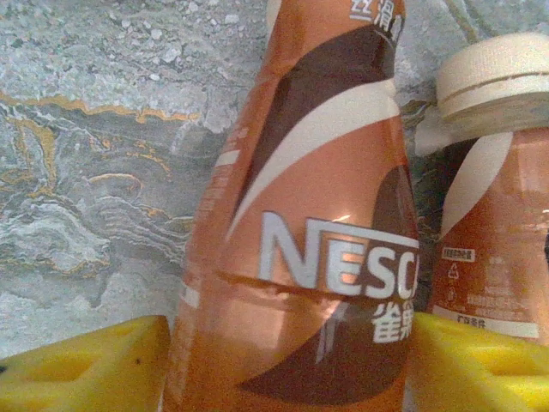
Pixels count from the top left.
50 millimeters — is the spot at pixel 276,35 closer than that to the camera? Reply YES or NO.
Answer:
NO
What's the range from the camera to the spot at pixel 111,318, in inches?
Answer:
4.5 inches
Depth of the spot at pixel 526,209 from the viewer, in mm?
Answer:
84 millimeters
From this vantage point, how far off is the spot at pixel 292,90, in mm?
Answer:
73 millimeters
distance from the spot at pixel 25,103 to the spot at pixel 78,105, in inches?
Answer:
0.6 inches
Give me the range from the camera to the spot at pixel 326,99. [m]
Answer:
0.072 meters
